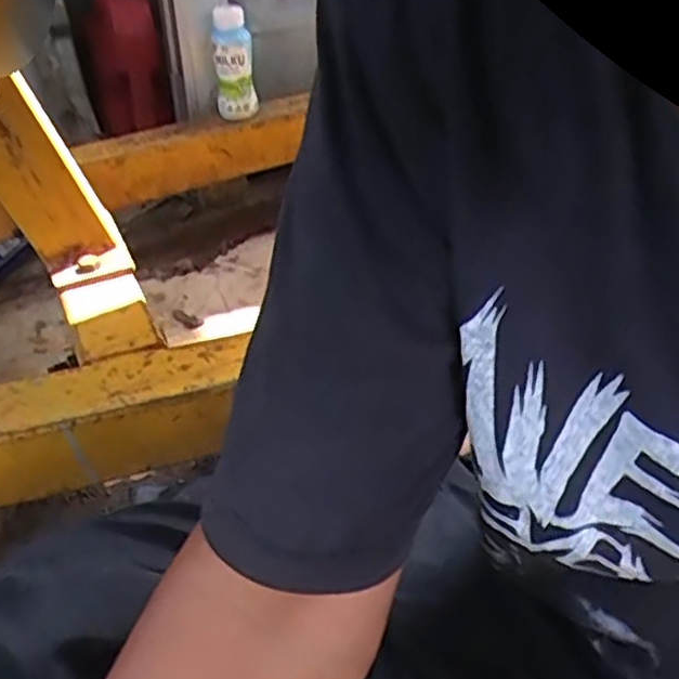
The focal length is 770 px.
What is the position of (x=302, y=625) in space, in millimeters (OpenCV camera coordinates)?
(-14, 107, 287)

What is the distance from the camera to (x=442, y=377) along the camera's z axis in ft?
0.881

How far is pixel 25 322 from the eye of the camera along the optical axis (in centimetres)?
92.1

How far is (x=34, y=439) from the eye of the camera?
56.1cm

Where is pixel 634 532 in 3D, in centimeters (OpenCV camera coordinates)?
(10.8, 7.1, 28.3)

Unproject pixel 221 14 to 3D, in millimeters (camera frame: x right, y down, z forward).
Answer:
(-143, -393, 924)

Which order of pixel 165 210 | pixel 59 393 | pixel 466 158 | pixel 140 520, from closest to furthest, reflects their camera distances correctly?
1. pixel 466 158
2. pixel 140 520
3. pixel 59 393
4. pixel 165 210

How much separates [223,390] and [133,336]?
0.330 feet

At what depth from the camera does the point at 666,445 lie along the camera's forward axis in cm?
24.7

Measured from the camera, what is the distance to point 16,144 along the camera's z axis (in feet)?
2.064

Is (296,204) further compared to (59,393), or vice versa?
(59,393)

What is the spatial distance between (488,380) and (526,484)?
5.0 cm

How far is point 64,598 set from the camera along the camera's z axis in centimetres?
37.0

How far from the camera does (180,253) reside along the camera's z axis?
103.0 cm

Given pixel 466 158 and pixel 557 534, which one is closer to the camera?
pixel 466 158

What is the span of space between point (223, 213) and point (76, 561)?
0.766 metres

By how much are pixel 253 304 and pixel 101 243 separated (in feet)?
0.885

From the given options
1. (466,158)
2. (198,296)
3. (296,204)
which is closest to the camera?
(466,158)

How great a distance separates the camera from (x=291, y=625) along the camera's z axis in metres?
0.286

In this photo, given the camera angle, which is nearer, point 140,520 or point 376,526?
point 376,526

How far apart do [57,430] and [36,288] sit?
1.473 feet

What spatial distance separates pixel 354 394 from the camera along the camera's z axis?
0.258 m

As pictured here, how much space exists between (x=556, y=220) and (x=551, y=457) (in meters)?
0.088
